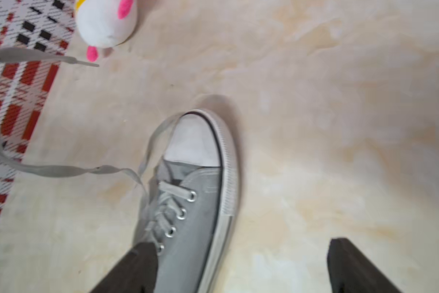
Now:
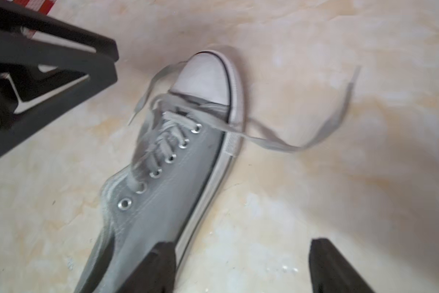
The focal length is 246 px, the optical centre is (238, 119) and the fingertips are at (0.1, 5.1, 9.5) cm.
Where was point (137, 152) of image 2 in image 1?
[138, 230]
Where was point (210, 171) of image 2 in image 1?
[211, 238]
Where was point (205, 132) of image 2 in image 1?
[200, 199]
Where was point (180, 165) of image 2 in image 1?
[180, 237]
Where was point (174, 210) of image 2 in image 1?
[182, 285]
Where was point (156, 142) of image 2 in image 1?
[154, 218]
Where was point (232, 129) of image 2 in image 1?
[226, 190]
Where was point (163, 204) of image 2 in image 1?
[170, 281]
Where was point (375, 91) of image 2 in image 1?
[365, 129]
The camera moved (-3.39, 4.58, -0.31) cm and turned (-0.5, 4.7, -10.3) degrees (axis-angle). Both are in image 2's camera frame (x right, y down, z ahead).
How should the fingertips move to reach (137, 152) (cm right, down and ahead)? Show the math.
Match in image 1: (138, 230)
Lens distortion: small, but non-square pixels can throw off triangulation
Depth ~ 21.4 cm
Right of the camera ~ -8.8 cm
Down from the camera ~ 2.7 cm
From the fingertips = (right, down, depth) - fingertips = (-8.8, 2.7, 21.4) - (0.1, 5.1, 9.5) = (-8.9, -2.4, 11.9) cm
Between the fingers? no
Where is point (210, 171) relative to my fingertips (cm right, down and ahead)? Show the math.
Match in image 1: (211, 238)
Lens distortion: small, but non-square pixels can throw off triangulation
Depth ~ 21.9 cm
Right of the camera ~ -2.5 cm
Down from the camera ~ 4.3 cm
From the fingertips = (right, down, depth) - fingertips = (-2.5, 4.3, 21.9) - (0.1, 5.1, 9.5) = (-2.6, -0.8, 12.4) cm
Between the fingers? no
